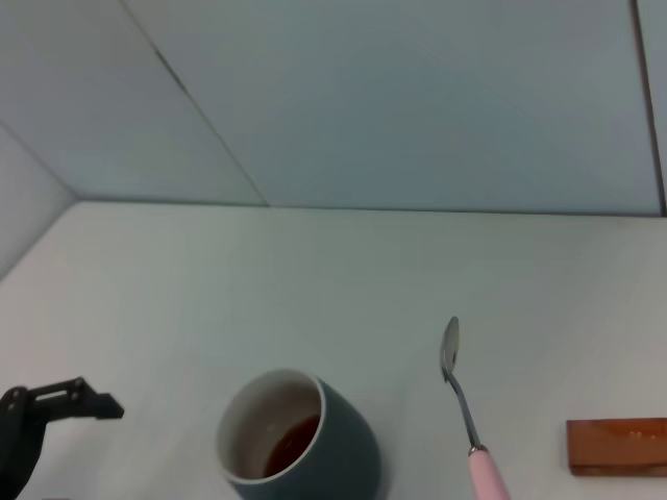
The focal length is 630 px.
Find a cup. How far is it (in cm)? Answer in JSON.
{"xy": [337, 468], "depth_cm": 37.9}
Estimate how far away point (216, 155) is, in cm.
67.5
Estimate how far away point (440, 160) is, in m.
0.529
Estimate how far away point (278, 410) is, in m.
0.438
